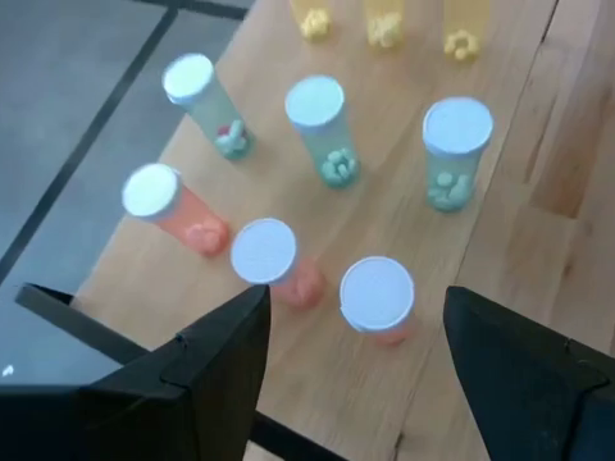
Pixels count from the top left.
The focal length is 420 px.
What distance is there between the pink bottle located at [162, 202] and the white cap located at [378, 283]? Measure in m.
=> 0.10
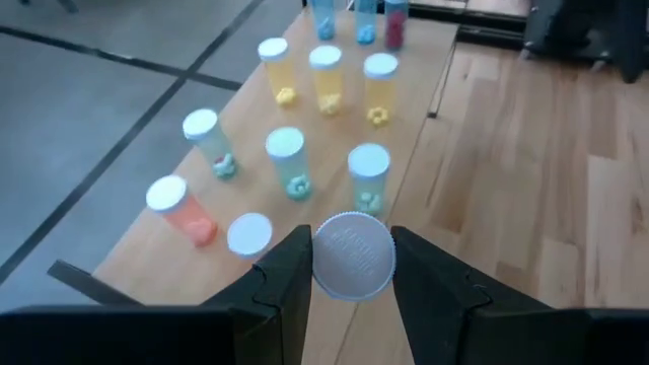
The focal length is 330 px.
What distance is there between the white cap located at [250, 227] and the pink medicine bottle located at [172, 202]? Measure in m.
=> 0.06
